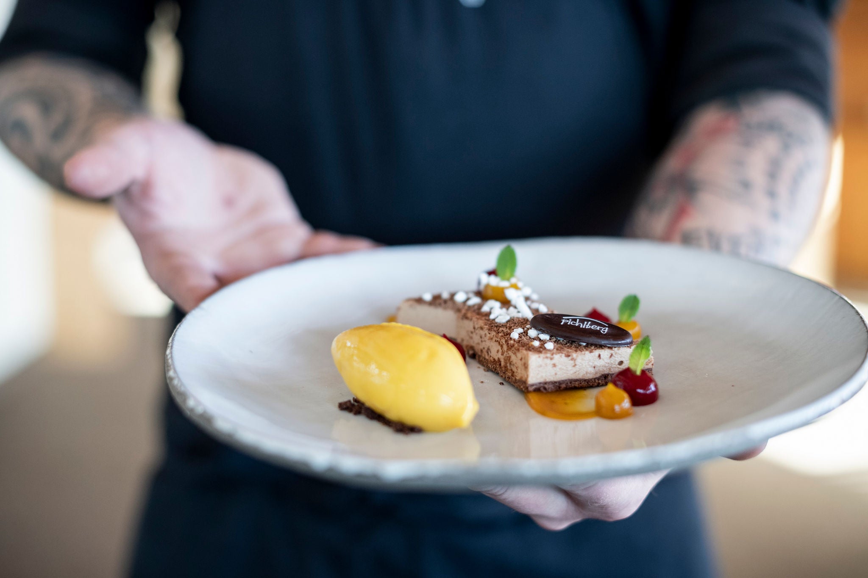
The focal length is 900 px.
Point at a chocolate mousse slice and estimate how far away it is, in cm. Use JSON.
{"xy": [525, 338], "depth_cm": 34.2}
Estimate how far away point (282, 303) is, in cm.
36.9
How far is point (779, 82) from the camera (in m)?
0.48
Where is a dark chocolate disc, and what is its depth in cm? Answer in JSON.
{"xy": [582, 329], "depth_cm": 33.3}
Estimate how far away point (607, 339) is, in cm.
32.9
